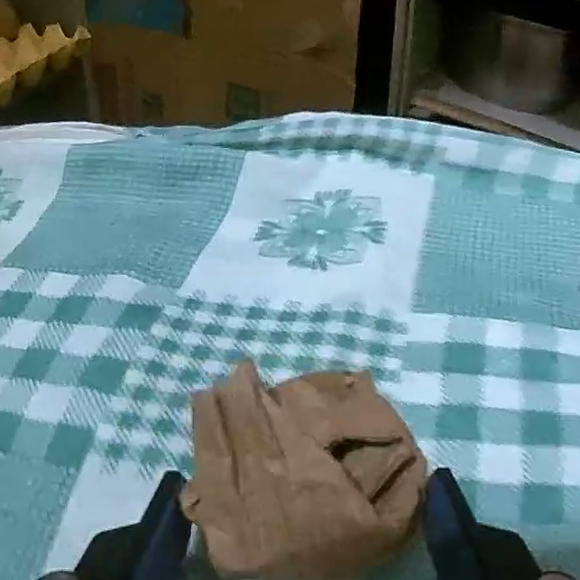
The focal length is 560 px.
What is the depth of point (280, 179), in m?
0.22
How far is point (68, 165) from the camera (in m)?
0.23
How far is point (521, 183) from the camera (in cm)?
22.8
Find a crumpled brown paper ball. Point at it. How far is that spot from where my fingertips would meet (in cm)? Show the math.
Where the fingertips would meet: pixel (309, 488), depth: about 12.9 cm
Crumpled brown paper ball: pixel (308, 479), depth: about 10.1 cm
Forward = object depth - fingertip depth = 10.1 - 12.9 = -2.8 cm
Right of the fingertips: about 0.0 cm
Down from the fingertips: about -1.0 cm
Distance = sqrt(forward^2 + right^2 + down^2) = sqrt((-2.8)^2 + 0.0^2 + (-1.0)^2) = 3.0 cm
